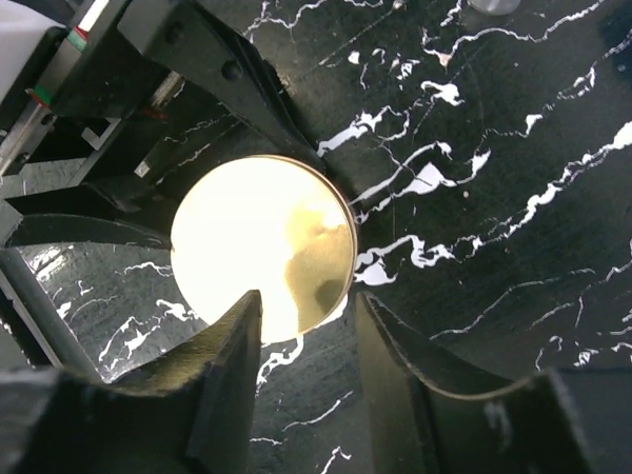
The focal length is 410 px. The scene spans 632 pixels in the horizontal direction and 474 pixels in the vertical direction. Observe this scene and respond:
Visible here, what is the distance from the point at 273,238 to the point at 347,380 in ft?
0.403

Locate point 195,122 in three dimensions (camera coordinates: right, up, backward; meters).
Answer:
(-0.074, 0.070, -0.253)

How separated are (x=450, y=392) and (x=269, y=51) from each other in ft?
0.748

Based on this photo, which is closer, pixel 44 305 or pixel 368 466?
pixel 368 466

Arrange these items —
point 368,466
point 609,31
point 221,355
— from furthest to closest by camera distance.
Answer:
point 368,466 > point 609,31 > point 221,355

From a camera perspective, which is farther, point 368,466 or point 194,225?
point 368,466

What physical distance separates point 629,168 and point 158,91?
0.815 feet

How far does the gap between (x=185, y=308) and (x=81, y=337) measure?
83mm

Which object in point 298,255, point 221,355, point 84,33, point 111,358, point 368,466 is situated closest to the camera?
point 221,355

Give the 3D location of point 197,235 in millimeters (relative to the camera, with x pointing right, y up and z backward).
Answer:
(-53, 1, -184)

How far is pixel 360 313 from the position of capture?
0.440 feet

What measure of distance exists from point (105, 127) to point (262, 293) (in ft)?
0.363

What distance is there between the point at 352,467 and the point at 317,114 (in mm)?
220

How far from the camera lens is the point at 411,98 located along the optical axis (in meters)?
0.231

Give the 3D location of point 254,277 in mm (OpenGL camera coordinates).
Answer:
(-27, -18, -180)

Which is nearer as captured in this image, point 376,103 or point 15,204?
point 15,204

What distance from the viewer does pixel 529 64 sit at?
220 millimetres

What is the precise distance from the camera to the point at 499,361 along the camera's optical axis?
0.237m

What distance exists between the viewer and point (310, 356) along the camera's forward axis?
0.256 m

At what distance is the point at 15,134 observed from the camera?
15.2cm

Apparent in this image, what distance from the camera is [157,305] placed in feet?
0.884

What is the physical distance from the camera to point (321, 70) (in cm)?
23.7

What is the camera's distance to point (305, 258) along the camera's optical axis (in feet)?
0.571
